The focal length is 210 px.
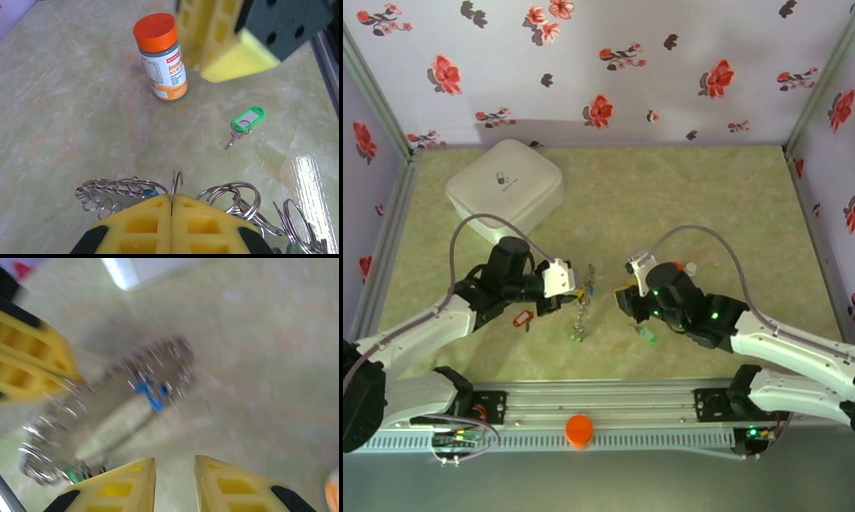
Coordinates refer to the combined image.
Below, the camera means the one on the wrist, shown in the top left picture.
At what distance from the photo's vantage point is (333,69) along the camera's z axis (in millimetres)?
288

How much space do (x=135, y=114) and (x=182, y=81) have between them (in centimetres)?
8.5

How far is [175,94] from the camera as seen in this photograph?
0.300 meters

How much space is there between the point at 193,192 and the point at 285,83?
20.0cm

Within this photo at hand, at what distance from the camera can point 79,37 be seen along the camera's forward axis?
1.559 feet

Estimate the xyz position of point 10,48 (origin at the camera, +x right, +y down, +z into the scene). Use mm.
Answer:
(-395, -195, 511)

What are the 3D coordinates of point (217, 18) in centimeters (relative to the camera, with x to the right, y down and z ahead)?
(2.4, -5.4, 10.2)

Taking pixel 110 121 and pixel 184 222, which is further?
pixel 110 121

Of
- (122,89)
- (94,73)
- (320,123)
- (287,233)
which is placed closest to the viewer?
(287,233)

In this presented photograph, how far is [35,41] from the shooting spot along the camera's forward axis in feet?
1.660

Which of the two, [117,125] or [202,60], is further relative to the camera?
[117,125]

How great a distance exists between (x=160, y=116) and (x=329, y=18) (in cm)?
22.3

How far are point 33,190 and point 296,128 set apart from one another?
1.129 feet

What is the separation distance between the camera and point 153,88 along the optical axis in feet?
0.998

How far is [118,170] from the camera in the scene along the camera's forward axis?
26.5 cm

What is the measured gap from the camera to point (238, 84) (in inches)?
12.07

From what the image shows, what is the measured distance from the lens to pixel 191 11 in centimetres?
12.3

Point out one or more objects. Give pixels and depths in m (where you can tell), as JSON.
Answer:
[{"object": "green tag", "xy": [247, 119], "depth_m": 0.267}, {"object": "keyring", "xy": [176, 182]}, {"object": "orange-capped pill bottle", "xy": [162, 58], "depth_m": 0.246}]
